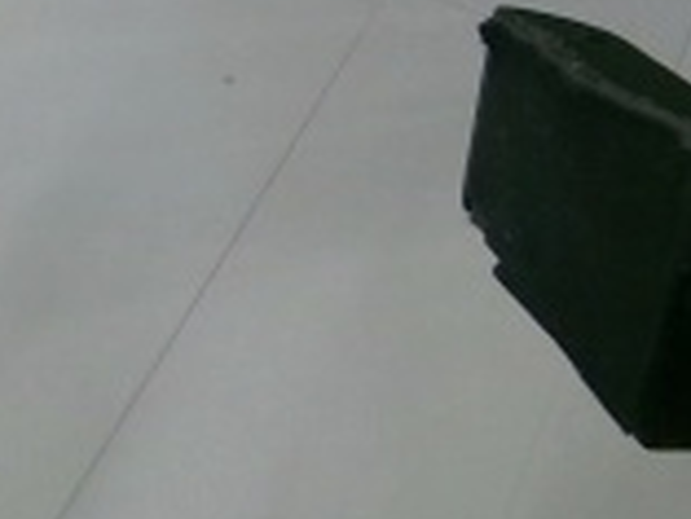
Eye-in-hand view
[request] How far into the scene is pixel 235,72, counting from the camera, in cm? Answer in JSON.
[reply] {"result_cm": 30.2}
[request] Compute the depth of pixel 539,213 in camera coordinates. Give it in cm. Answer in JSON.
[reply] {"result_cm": 10.6}
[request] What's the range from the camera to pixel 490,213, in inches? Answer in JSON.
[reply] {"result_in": 4.5}
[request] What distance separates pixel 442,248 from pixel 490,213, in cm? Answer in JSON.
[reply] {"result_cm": 16.8}
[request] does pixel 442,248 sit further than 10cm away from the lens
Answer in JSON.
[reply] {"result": true}
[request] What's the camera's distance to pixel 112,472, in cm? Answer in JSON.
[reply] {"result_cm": 23.7}
